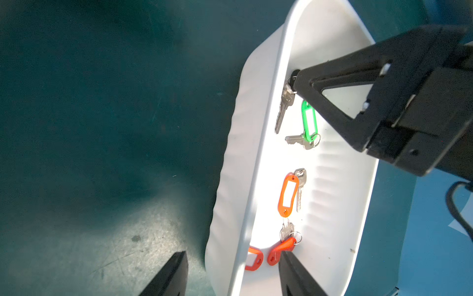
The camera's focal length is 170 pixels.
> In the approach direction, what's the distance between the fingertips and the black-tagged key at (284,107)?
109mm
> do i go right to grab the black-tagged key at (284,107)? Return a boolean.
True
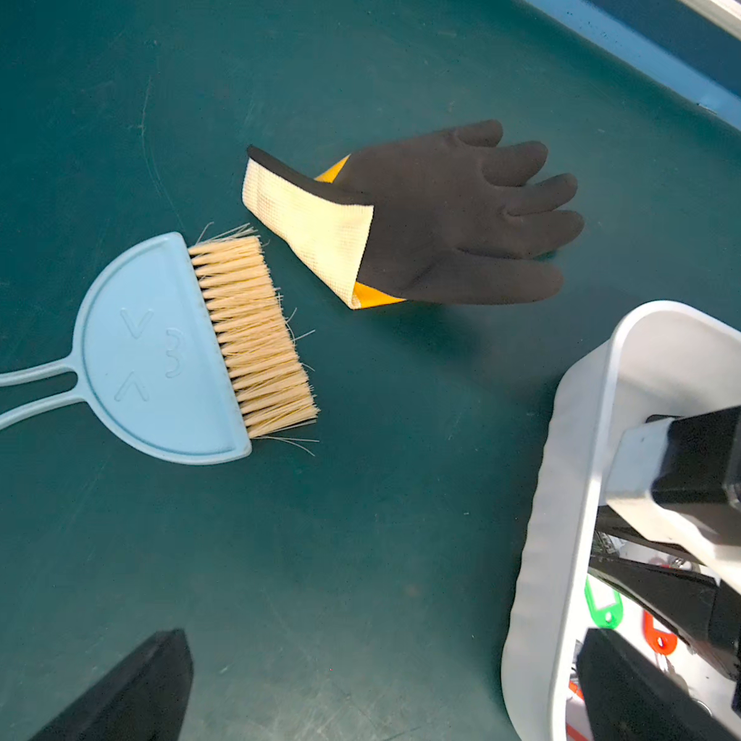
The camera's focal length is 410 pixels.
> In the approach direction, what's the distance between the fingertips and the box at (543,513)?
108mm
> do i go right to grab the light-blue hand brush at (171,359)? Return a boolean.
False
